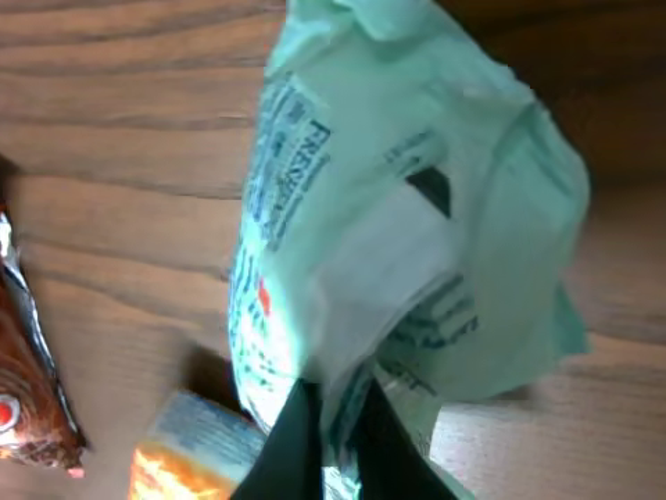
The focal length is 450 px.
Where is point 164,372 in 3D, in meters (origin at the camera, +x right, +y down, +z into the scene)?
(-0.059, 0.043, 0.156)

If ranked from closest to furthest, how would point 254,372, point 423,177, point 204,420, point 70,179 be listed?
1. point 423,177
2. point 254,372
3. point 70,179
4. point 204,420

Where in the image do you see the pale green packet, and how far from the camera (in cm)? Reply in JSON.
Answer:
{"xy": [414, 238], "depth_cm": 6.4}

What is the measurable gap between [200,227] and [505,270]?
0.236 ft

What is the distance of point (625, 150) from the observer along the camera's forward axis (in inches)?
2.93

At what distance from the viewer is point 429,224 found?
0.209ft

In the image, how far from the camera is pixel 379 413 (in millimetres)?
69

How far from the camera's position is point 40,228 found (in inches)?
5.08

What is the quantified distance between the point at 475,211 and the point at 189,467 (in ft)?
0.388

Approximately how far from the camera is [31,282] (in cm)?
14.8

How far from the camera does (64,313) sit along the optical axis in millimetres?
153

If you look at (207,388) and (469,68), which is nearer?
(469,68)

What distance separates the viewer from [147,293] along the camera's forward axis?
0.132 meters

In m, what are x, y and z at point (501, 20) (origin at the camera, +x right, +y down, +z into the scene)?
(0.026, -0.035, 0.069)

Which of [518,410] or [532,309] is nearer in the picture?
[532,309]

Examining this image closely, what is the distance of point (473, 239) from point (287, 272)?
28mm

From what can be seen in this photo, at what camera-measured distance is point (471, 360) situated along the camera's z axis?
82 mm
